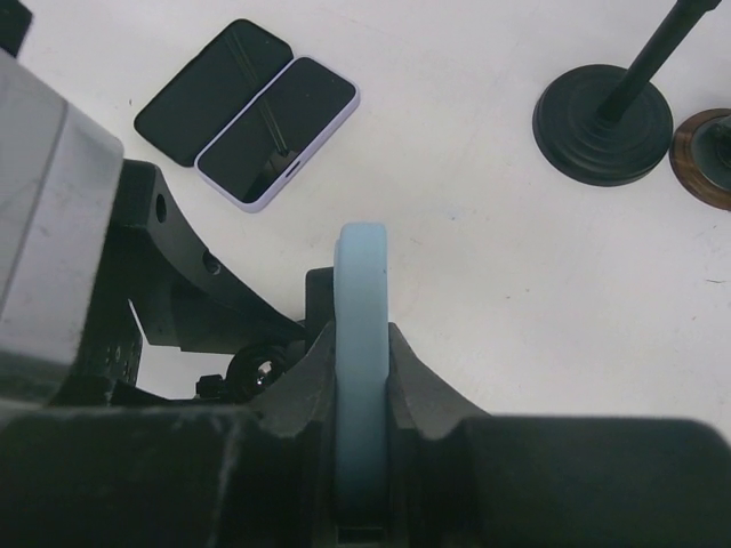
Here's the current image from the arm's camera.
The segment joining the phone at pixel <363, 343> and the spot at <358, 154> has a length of 0.314 metres.
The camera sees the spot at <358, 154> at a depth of 0.387 metres.
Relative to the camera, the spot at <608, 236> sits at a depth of 0.356 metres.
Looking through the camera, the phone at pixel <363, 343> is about 0.098 metres away.
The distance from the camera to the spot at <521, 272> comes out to 0.351 metres.
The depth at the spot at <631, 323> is 0.336 metres.
